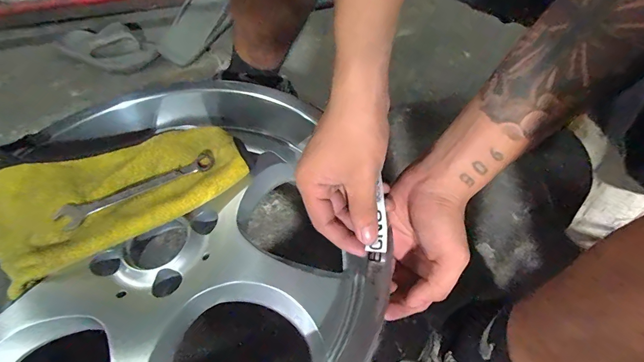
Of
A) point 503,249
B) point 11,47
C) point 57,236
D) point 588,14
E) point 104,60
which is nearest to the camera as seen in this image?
point 588,14

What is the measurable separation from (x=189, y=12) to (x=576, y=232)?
917 millimetres

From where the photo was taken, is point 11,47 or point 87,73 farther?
point 11,47

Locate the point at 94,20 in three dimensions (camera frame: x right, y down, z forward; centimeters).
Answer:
(-60.3, -42.7, 91.8)

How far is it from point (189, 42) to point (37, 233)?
2.150 ft

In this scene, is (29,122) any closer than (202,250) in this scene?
No

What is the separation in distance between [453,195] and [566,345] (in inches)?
4.89

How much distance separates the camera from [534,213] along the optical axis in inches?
21.21

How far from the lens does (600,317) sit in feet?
0.598

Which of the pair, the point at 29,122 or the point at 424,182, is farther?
the point at 29,122

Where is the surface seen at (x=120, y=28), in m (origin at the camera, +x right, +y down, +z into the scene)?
(-0.519, -0.392, 0.889)

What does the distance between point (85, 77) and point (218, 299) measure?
76.3 cm

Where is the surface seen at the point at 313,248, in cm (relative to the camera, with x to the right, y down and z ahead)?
(-1.3, 10.6, 54.5)

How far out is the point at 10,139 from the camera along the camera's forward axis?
73.4 cm

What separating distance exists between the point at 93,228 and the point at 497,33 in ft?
2.775

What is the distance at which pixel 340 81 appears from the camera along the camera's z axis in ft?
0.870

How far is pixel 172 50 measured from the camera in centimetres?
84.4

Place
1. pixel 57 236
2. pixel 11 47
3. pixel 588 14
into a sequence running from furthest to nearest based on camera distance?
pixel 11 47 → pixel 57 236 → pixel 588 14

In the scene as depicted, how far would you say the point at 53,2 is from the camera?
938 mm

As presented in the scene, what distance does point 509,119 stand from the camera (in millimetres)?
268

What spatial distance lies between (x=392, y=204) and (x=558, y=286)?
0.445 ft

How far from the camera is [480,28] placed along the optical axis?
0.786 metres

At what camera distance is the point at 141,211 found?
34.3cm
